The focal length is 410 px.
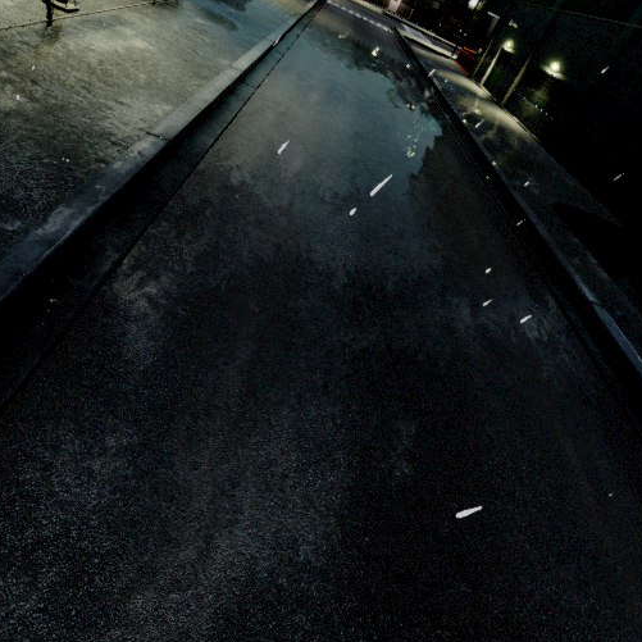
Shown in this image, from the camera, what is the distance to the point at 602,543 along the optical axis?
389 cm

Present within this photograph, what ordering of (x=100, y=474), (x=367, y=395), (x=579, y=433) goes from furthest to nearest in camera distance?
(x=579, y=433) → (x=367, y=395) → (x=100, y=474)

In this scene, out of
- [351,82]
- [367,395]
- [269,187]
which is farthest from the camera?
[351,82]

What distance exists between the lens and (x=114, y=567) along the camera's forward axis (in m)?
2.45

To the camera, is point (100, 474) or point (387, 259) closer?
point (100, 474)

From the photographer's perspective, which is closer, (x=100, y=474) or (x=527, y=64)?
(x=100, y=474)

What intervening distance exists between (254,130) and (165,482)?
7081 millimetres

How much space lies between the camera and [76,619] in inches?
88.2

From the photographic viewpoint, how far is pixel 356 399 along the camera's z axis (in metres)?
4.04

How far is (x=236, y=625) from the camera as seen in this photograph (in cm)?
247

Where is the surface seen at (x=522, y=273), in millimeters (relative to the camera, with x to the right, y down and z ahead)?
(3816, -919, 7724)

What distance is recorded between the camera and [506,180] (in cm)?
1126

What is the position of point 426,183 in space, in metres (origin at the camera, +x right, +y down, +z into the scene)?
(2.46, -3.22, 9.43)

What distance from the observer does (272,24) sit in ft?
58.7

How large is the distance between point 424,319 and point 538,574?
293cm

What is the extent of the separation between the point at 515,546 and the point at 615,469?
2.07 meters

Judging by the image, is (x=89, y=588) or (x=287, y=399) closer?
(x=89, y=588)

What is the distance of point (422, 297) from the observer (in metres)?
5.80

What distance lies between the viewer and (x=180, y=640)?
234cm

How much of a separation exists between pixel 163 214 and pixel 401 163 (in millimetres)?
6762

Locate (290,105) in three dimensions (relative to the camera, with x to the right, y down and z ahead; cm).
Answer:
(-75, -535, 994)

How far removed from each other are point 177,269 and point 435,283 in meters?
3.76

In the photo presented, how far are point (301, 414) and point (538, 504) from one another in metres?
2.42
